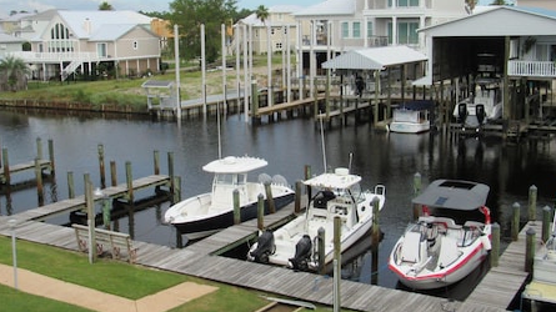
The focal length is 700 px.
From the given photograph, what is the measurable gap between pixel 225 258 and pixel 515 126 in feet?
102

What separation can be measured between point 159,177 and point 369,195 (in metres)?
11.2

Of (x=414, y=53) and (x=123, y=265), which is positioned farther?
(x=414, y=53)

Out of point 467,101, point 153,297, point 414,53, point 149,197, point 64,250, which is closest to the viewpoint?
point 153,297

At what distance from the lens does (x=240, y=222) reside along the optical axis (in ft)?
93.2

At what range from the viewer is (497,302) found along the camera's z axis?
19695mm

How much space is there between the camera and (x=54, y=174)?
39.9m

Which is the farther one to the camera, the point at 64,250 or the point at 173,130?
the point at 173,130

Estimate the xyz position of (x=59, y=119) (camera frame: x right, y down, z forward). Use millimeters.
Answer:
(-20111, -3390, 64141)

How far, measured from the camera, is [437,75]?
51.1m

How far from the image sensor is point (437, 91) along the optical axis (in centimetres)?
6048

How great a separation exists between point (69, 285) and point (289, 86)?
4721 centimetres

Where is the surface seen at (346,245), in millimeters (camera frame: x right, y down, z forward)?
(2552, 3317, 26188)

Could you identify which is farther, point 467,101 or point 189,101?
point 189,101

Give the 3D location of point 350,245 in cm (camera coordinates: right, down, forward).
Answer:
(273, 336, 2652)

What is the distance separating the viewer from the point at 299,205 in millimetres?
29636

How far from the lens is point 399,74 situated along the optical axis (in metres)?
69.8

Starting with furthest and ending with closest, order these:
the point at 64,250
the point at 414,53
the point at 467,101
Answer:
the point at 414,53 → the point at 467,101 → the point at 64,250

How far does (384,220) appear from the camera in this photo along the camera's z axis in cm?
3016

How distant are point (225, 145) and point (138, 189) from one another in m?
14.7

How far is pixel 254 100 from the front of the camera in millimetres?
56825

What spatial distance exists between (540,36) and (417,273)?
32.5 meters

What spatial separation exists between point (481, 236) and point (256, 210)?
927cm
